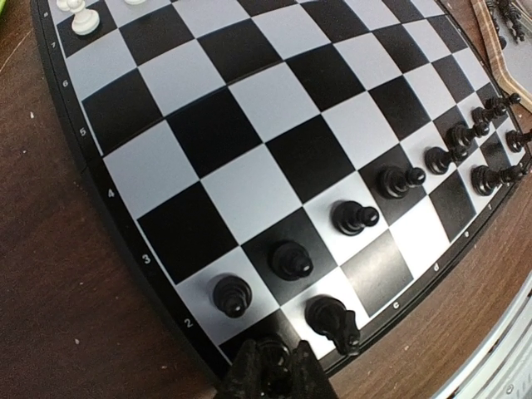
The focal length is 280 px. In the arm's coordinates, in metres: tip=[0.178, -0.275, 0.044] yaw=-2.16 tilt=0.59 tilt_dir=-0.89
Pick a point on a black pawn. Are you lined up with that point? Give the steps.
Black pawn: pixel (231, 294)
Where the gripper would land: (270, 341)
Gap right in the image ~ -0.016 m
Gap up in the image ~ 0.022 m
Image right, in the arm's axes = (cos(yaw), sin(yaw)) = (cos(-2.16), sin(-2.16)) = (-0.556, -0.831)
Image up, in the arm's axes = (-sin(yaw), cos(yaw)) = (0.831, -0.556)
Move = gap right * image right + gap up * image up = -0.016 * (-0.556, -0.831) + 0.022 * (0.831, -0.556) = (0.027, 0.001) m
Goal = tip + move = (0.178, -0.275) + (0.027, 0.001) = (0.205, -0.274) m
Distance to move = sqrt(0.027**2 + 0.001**2) = 0.027 m
Lined up (within 0.02 m)? 0.027 >= 0.02, so no
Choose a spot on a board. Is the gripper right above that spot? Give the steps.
Board: pixel (222, 122)
Where the gripper would land: (270, 341)
Gap right in the image ~ -0.021 m
Gap up in the image ~ 0.093 m
Image right, in the arm's axes = (cos(yaw), sin(yaw)) = (cos(-2.16), sin(-2.16)) = (-0.556, -0.831)
Image up, in the arm's axes = (-sin(yaw), cos(yaw)) = (0.831, -0.556)
Move = gap right * image right + gap up * image up = -0.021 * (-0.556, -0.831) + 0.093 * (0.831, -0.556) = (0.089, -0.034) m
Goal = tip + move = (0.178, -0.275) + (0.089, -0.034) = (0.267, -0.309) m
Distance to move = sqrt(0.089**2 + (-0.034)**2) = 0.095 m
Lined up (within 0.02 m)? 0.095 >= 0.02, so no
